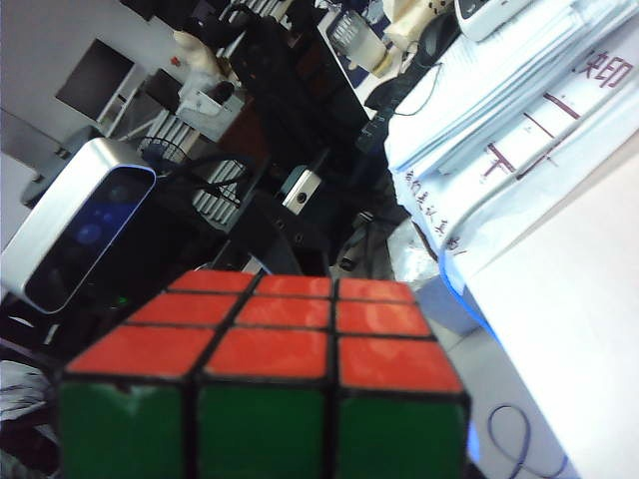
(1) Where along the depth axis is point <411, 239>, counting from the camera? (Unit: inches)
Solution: Approximately 56.6 in
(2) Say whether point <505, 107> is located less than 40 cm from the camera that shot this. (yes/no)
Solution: No
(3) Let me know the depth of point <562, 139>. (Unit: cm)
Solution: Approximately 52.1 cm
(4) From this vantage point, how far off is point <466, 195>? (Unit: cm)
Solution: Approximately 60.5 cm
